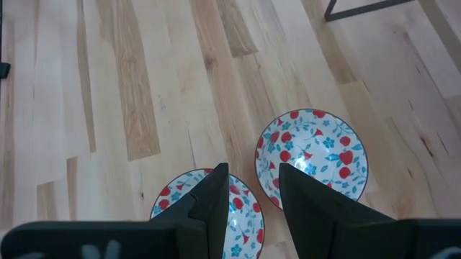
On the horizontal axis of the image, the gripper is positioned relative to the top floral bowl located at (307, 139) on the left.
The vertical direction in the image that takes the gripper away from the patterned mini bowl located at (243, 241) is up.
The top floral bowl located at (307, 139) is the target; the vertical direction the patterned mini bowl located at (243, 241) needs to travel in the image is up.
